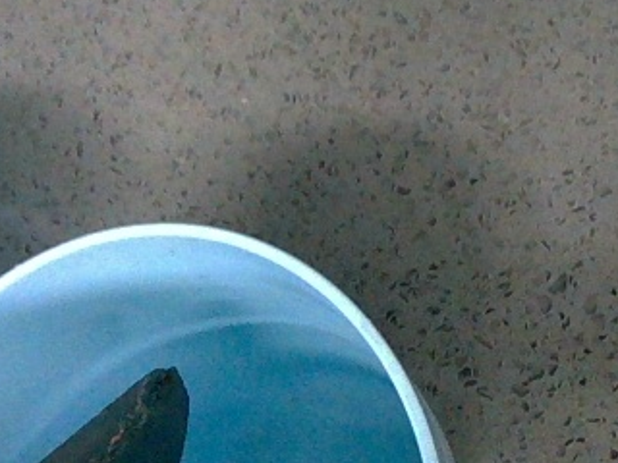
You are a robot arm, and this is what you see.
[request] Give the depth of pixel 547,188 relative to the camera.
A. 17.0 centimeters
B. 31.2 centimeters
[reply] A. 17.0 centimeters
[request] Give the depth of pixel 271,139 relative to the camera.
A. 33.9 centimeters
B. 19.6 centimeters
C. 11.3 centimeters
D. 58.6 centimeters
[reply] B. 19.6 centimeters
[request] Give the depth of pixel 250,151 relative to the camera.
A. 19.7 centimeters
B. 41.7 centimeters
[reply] A. 19.7 centimeters
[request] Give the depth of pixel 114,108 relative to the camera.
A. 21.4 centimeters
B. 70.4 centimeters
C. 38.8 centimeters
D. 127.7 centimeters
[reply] A. 21.4 centimeters
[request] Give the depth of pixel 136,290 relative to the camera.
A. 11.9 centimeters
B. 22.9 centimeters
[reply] A. 11.9 centimeters
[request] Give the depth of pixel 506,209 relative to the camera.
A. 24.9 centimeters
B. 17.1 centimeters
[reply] B. 17.1 centimeters
